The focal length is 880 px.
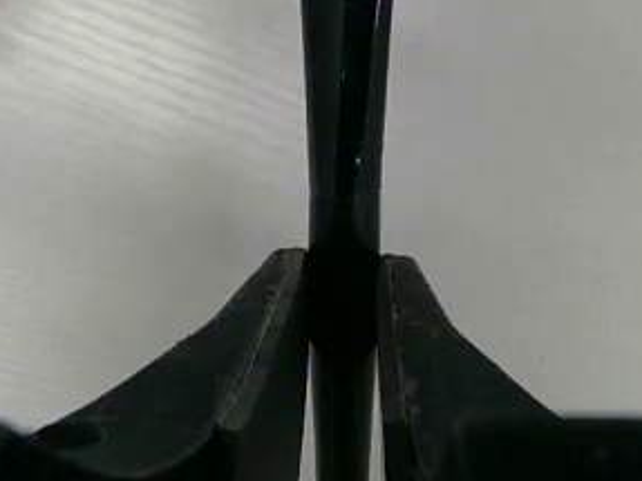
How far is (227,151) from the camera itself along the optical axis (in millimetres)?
297

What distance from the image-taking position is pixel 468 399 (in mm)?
86

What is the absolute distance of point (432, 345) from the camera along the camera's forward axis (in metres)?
0.101

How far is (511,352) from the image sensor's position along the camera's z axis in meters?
0.320

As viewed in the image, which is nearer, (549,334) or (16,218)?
(16,218)

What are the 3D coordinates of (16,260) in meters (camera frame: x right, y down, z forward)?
(-0.098, 0.006, 0.290)

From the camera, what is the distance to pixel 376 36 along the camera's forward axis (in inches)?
5.10

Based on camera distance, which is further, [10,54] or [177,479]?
[10,54]

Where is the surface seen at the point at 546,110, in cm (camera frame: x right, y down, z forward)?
(8.3, -4.8, 31.3)

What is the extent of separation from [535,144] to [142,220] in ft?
0.464

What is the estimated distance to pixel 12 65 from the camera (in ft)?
0.931

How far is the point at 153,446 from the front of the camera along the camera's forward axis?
0.237ft

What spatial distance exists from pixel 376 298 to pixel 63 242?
0.187m

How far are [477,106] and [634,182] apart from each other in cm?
6.8

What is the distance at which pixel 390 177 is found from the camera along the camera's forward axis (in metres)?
0.306

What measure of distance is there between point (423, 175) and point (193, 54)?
3.53 inches

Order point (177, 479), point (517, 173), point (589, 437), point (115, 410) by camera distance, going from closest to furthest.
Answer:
1. point (589, 437)
2. point (177, 479)
3. point (115, 410)
4. point (517, 173)

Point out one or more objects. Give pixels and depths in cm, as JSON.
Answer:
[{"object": "black brush", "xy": [345, 3], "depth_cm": 12.7}]
